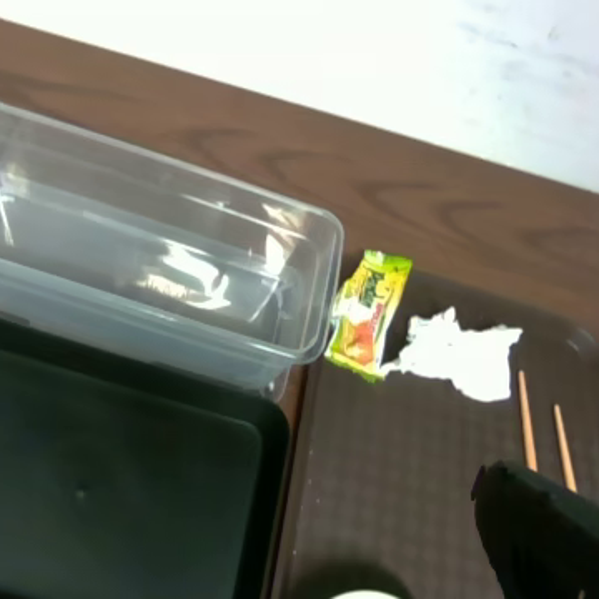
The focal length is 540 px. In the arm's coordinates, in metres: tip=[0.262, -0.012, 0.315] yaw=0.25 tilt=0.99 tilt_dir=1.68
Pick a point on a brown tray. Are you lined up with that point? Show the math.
Brown tray: pixel (400, 440)
Going straight down, the gripper lands at: (115, 573)
Error right in the image ≈ 0.226 m
Error up in the image ≈ 0.104 m
Image right, in the arm's axes = (cos(yaw), sin(yaw)) = (cos(0.25), sin(0.25)) = (0.969, 0.247)
Image up, in the arm's axes = (-sin(yaw), cos(yaw)) = (-0.247, 0.969)
Move = error right × image right + error up × image up = 0.226 × (0.969, 0.247) + 0.104 × (-0.247, 0.969) = (0.193, 0.157) m
Target = tip + move = (0.262, -0.012) + (0.193, 0.157) = (0.455, 0.145) m
Distance to move = √(0.193² + 0.157²) = 0.249 m
Lined up (within 0.02 m)? 0.249 ≥ 0.02, so no
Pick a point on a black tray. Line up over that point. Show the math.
Black tray: pixel (118, 458)
Going straight down, the gripper lands at: (115, 573)
Error right in the image ≈ -0.005 m
Error up in the image ≈ 0.077 m
Image right, in the arm's axes = (cos(yaw), sin(yaw)) = (cos(0.25), sin(0.25)) = (0.969, 0.247)
Image up, in the arm's axes = (-sin(yaw), cos(yaw)) = (-0.247, 0.969)
Move = error right × image right + error up × image up = -0.005 × (0.969, 0.247) + 0.077 × (-0.247, 0.969) = (-0.024, 0.073) m
Target = tip + move = (0.262, -0.012) + (-0.024, 0.073) = (0.238, 0.061) m
Distance to move = √((-0.024)² + 0.073²) = 0.077 m
Lined up before moving (within 0.02 m)? 0.077 ≥ 0.02, so no
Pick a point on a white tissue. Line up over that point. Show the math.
White tissue: pixel (455, 355)
Going straight down, the gripper lands at: (115, 573)
Error right in the image ≈ 0.279 m
Error up in the image ≈ 0.178 m
Image right, in the arm's axes = (cos(yaw), sin(yaw)) = (cos(0.25), sin(0.25)) = (0.969, 0.247)
Image up, in the arm's axes = (-sin(yaw), cos(yaw)) = (-0.247, 0.969)
Move = error right × image right + error up × image up = 0.279 × (0.969, 0.247) + 0.178 × (-0.247, 0.969) = (0.226, 0.241) m
Target = tip + move = (0.262, -0.012) + (0.226, 0.241) = (0.488, 0.229) m
Distance to move = √(0.226² + 0.241²) = 0.330 m
Lined up before moving (within 0.02 m)? 0.330 ≥ 0.02, so no
